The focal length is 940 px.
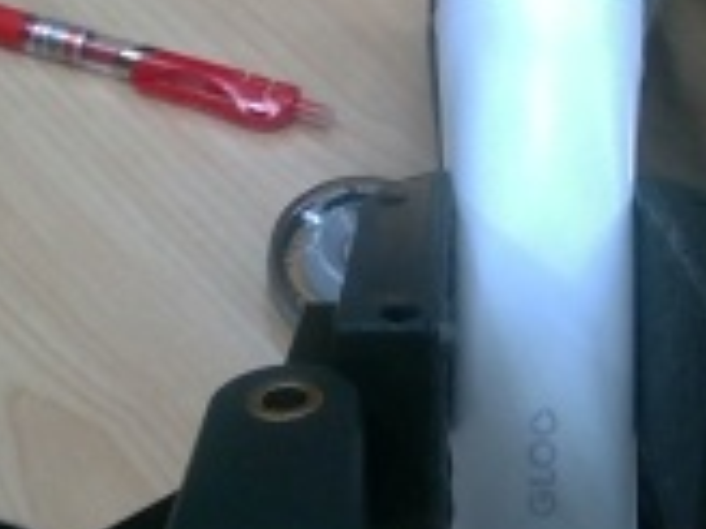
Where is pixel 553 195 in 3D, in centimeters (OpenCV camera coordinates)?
(2.2, -0.7, 9.9)

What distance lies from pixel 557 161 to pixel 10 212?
19.7 centimetres

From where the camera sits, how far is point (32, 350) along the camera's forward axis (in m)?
0.238

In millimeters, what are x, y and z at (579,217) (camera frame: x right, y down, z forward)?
(25, -5, 99)

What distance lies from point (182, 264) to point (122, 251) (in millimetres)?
16

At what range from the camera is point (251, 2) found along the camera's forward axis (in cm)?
31.6

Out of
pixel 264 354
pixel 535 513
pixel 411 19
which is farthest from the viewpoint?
pixel 411 19

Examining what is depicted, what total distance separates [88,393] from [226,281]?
0.045 metres

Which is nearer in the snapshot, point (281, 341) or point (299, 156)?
point (281, 341)

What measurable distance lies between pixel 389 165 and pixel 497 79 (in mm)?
176

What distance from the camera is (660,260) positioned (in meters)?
0.090

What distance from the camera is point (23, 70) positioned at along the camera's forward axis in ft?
0.951

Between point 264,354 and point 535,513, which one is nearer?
point 535,513

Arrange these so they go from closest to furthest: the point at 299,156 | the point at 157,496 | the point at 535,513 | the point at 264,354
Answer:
the point at 535,513, the point at 157,496, the point at 264,354, the point at 299,156

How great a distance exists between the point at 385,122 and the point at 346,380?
0.221m

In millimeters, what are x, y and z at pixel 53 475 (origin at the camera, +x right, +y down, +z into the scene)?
(-67, 47, 222)

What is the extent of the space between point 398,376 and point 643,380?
0.032m

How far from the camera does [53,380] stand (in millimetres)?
234

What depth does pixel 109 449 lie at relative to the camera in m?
0.226

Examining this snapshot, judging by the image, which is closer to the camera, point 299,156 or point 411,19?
point 299,156

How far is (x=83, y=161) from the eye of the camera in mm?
272

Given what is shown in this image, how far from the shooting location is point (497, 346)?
0.097 meters

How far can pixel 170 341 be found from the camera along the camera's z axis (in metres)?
0.242
